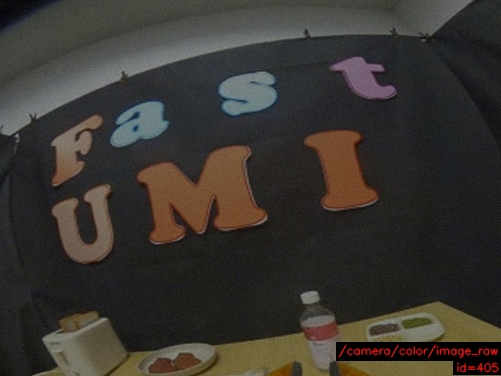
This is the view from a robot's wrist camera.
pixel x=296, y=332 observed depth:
71.2 centimeters
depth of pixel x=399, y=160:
77.7 centimeters
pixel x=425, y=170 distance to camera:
76.2 centimeters
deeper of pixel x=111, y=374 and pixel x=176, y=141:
pixel x=176, y=141
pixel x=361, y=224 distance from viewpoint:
75.4 centimeters
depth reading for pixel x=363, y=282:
72.3 centimeters
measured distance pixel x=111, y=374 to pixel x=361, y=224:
79.4 centimeters
